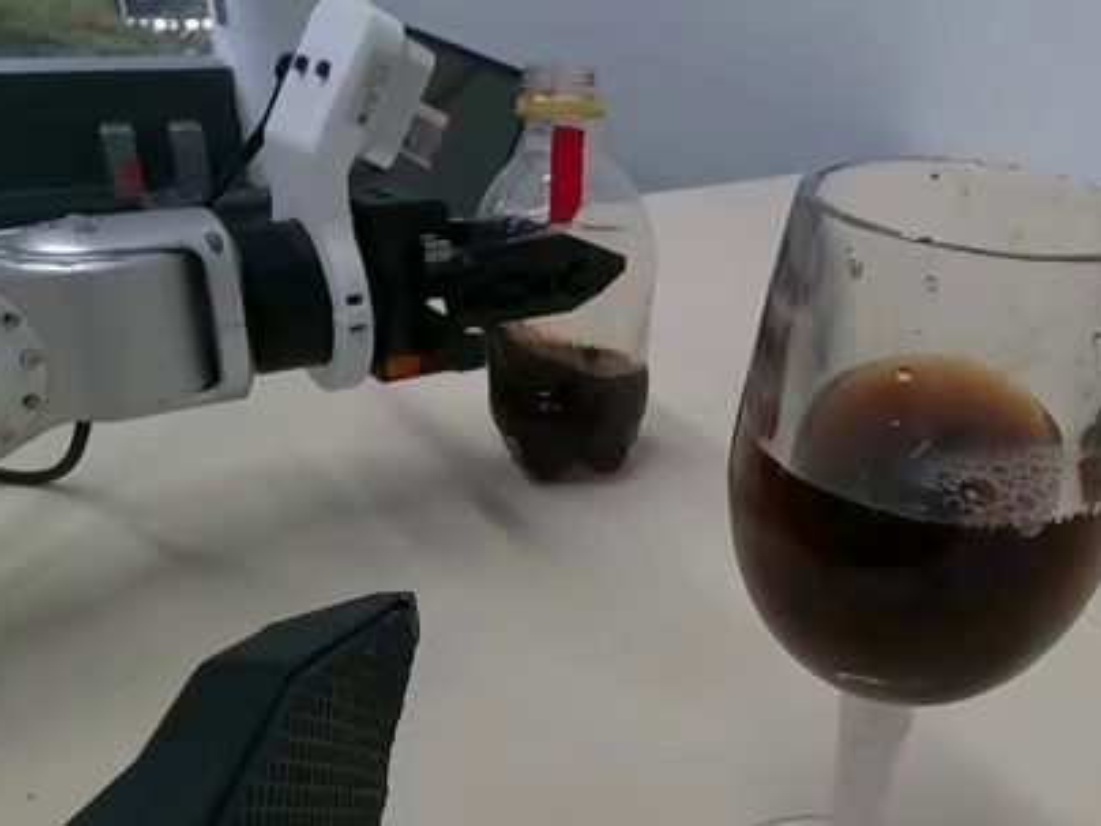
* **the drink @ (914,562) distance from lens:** 178 mm
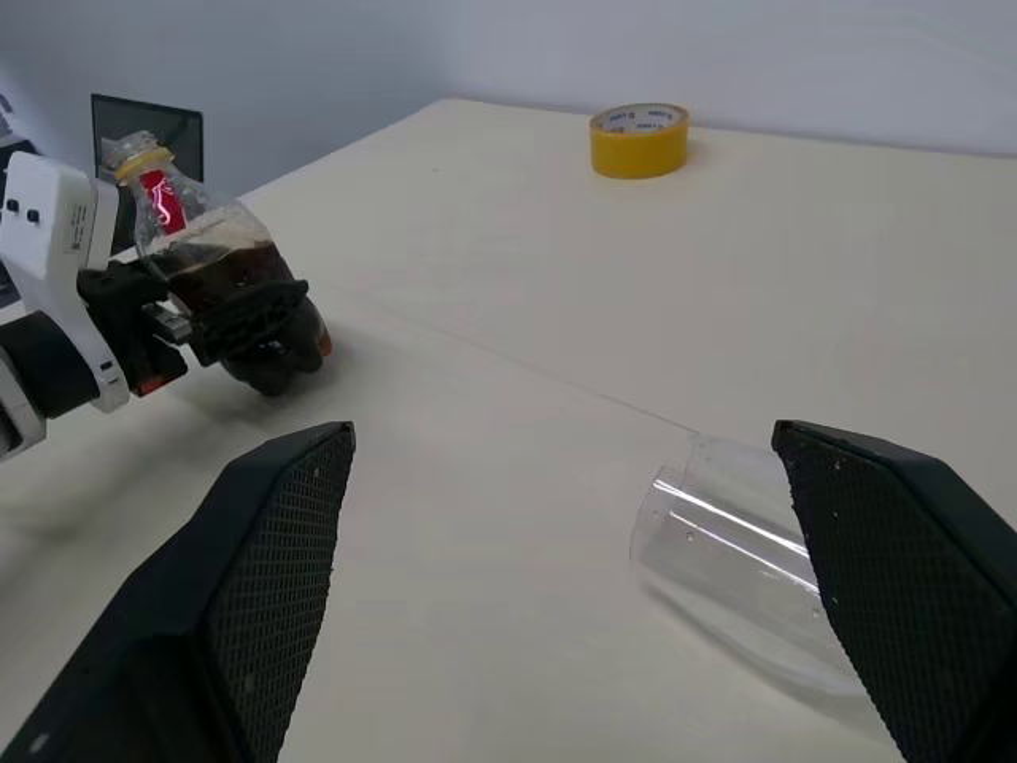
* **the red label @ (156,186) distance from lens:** 308 mm
